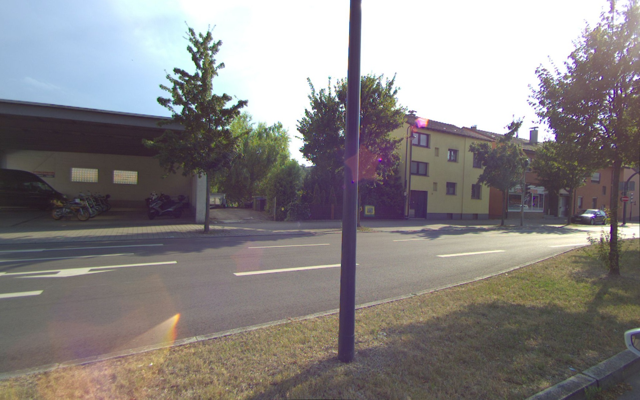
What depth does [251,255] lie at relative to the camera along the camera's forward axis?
842 cm

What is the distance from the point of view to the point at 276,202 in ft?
78.6

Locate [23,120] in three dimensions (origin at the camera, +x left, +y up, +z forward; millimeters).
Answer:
(15219, 4022, 16691)

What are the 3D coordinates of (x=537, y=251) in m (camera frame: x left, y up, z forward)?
(-6.58, -1.46, 10.04)

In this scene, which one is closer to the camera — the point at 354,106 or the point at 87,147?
the point at 354,106

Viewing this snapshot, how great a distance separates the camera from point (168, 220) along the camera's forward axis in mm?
17091

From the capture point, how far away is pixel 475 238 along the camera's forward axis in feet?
45.3

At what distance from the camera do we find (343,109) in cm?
267

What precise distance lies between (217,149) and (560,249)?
12.8m

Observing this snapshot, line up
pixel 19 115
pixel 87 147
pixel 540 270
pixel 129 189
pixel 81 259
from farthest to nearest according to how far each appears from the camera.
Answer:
pixel 129 189 > pixel 87 147 > pixel 19 115 > pixel 81 259 > pixel 540 270

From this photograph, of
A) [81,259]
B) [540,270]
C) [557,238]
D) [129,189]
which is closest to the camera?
[540,270]

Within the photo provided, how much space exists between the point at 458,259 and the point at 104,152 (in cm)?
3396

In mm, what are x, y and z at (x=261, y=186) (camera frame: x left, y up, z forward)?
(5223, 1280, 28301)

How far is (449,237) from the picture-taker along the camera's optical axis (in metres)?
13.9

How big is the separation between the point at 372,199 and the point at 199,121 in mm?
13663

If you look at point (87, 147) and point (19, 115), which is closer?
point (19, 115)

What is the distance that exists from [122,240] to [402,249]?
9054mm

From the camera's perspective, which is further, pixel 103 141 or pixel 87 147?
pixel 87 147

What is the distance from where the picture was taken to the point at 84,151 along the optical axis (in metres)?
30.7

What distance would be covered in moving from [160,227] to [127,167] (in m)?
22.0

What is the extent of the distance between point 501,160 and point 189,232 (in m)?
20.2

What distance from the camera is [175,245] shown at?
10065 mm

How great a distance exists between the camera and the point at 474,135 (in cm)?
2948
